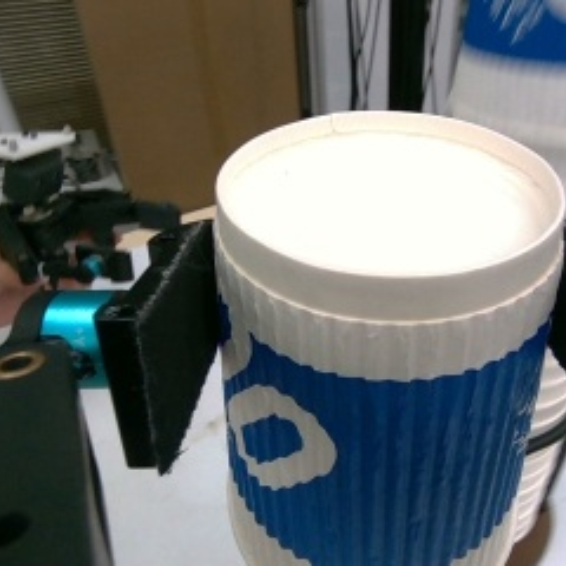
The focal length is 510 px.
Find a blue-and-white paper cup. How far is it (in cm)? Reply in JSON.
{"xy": [392, 211], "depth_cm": 8.5}
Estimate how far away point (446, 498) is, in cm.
8.8
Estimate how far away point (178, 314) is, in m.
0.085
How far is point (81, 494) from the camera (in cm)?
5.0
